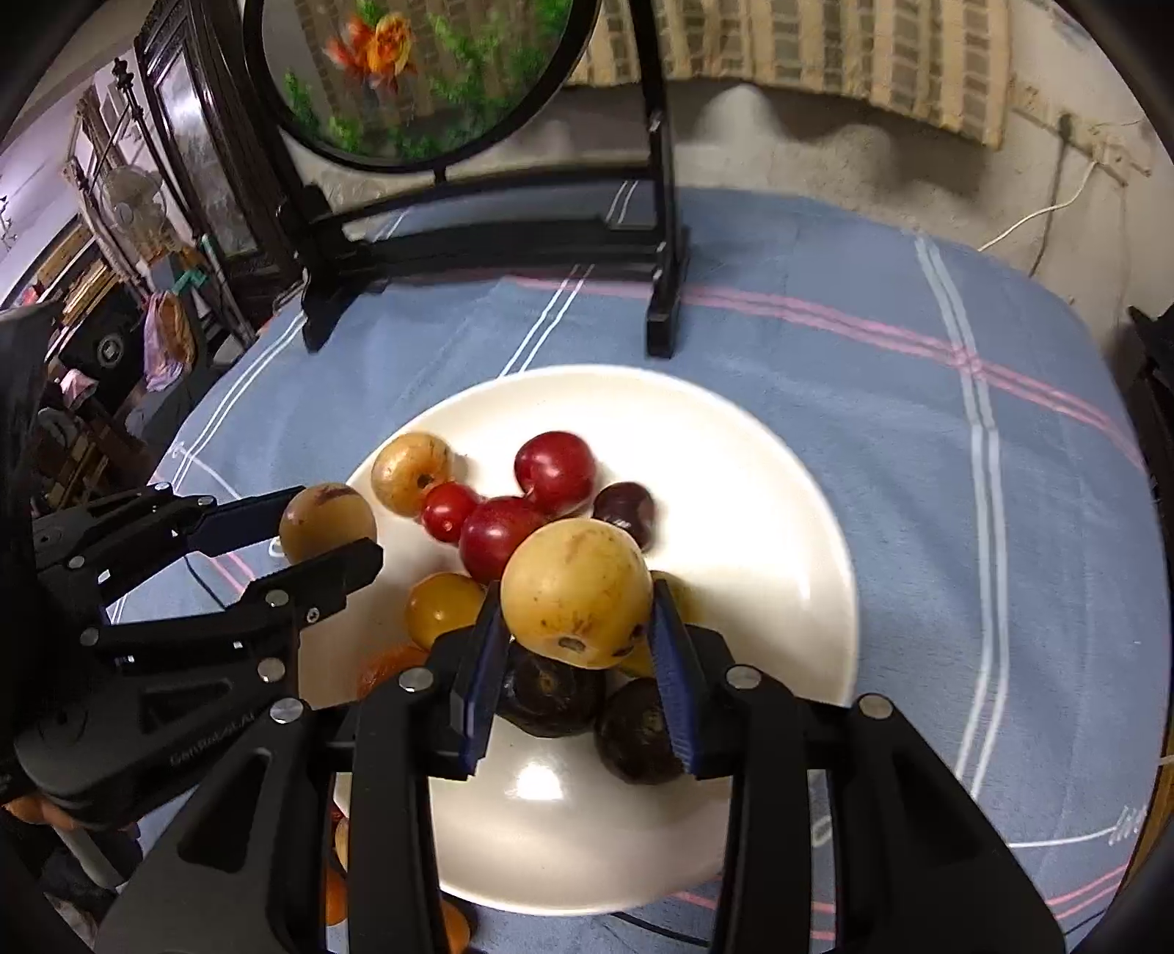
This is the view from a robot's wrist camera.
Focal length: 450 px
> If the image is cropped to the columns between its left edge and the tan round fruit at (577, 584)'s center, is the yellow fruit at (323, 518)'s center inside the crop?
yes
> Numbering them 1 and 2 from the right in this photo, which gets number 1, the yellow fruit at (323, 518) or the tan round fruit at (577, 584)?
the tan round fruit
